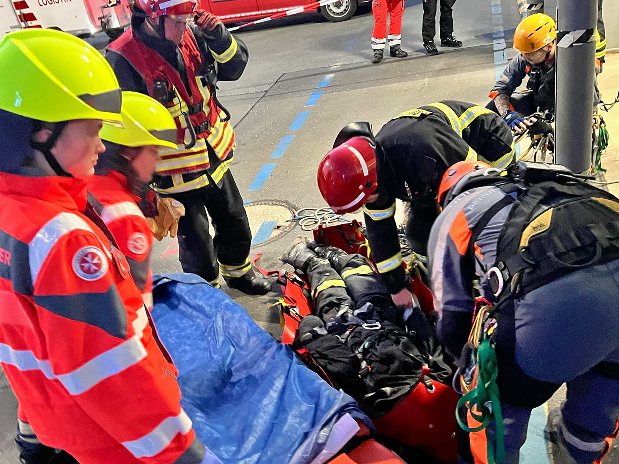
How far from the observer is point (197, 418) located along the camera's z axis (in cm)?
224

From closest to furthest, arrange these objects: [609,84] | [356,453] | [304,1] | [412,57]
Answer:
[356,453] < [609,84] < [412,57] < [304,1]

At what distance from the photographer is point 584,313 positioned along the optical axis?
1534 millimetres

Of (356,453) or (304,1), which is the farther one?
(304,1)

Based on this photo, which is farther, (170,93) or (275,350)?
(170,93)

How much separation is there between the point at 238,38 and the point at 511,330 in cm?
280

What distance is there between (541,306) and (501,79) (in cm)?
379

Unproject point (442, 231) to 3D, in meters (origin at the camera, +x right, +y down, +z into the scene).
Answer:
(0.43, 0.00, 1.82)

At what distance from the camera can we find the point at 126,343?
1.45m

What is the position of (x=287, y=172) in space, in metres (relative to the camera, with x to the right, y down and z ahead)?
(-0.22, -0.61, 5.73)

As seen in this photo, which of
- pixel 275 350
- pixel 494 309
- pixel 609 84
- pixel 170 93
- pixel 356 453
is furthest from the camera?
pixel 609 84

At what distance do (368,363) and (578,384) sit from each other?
87 centimetres

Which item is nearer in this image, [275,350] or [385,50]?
[275,350]

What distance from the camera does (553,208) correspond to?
5.26ft

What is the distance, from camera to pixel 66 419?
1544 millimetres

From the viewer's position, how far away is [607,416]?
1866 millimetres

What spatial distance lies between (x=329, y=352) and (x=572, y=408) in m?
1.00

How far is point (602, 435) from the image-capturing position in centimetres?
193

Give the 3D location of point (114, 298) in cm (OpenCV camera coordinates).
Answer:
(-50, 17, 143)

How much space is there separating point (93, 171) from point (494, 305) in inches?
47.5

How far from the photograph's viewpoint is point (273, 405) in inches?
88.0

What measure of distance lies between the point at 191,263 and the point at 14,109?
2.34 metres

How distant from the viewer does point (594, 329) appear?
1552 millimetres
